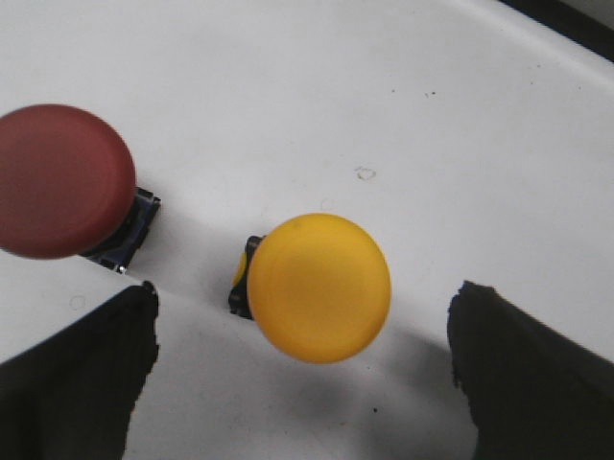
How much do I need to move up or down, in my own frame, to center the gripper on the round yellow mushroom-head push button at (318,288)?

0.9cm up.

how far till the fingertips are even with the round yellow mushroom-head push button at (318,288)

Approx. 1.1cm.

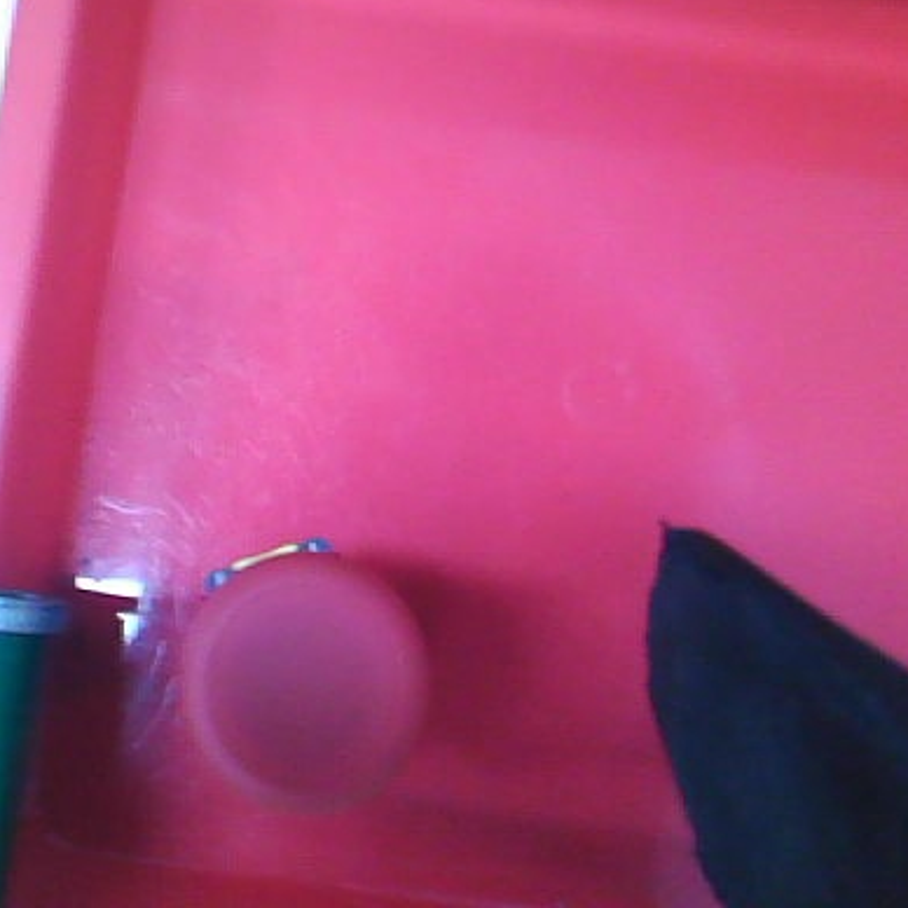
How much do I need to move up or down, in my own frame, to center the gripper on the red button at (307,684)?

4.2cm down.

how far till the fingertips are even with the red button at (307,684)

Approx. 4.6cm.

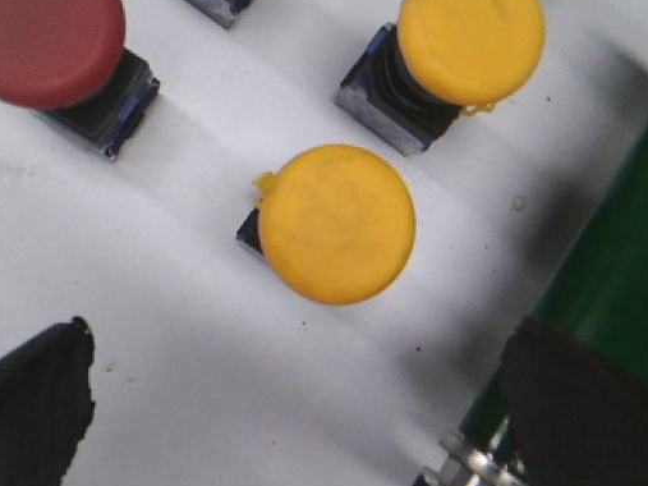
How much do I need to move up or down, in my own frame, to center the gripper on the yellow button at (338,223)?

1.9cm up.

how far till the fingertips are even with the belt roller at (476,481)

Approx. 2.7cm.

